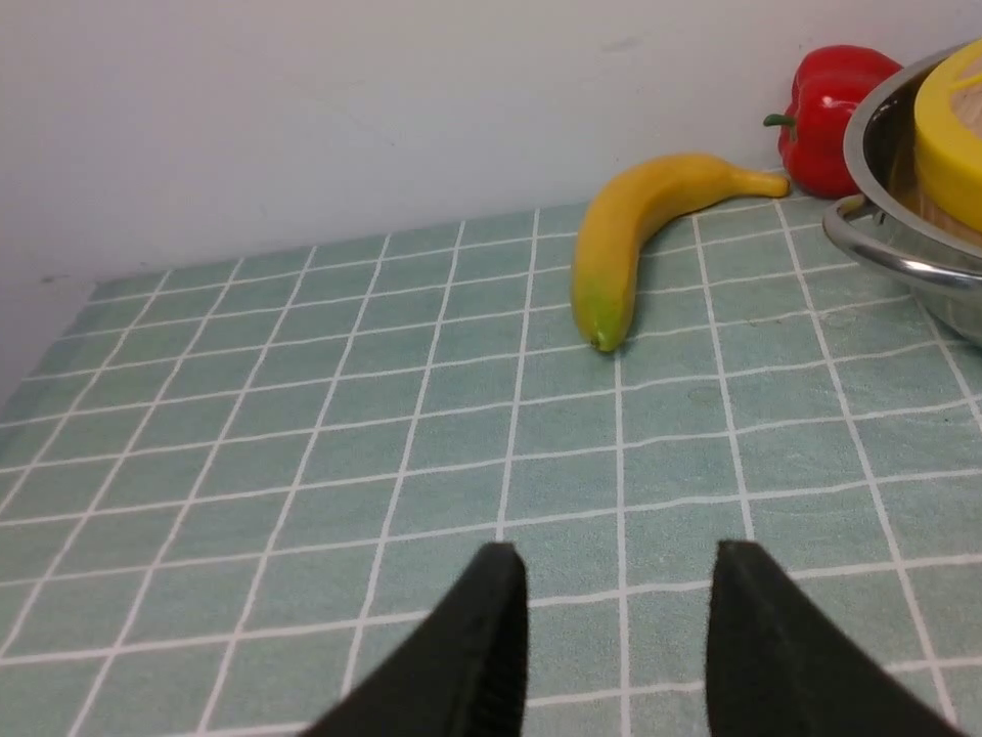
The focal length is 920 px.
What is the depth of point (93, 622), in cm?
34.0
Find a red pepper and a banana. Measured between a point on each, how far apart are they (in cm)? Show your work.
Red pepper: pixel (842, 73), depth: about 48.2 cm
Banana: pixel (678, 182), depth: about 50.5 cm
Difference in the image plane: about 9.8 cm
Depth difference = 50.5 - 48.2 = 2.3 cm
Straight-line distance = sqrt(difference in the image plane^2 + depth difference^2) = sqrt(9.8^2 + 2.3^2) = 10.1 cm
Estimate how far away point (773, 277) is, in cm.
45.6
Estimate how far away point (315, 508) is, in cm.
37.2
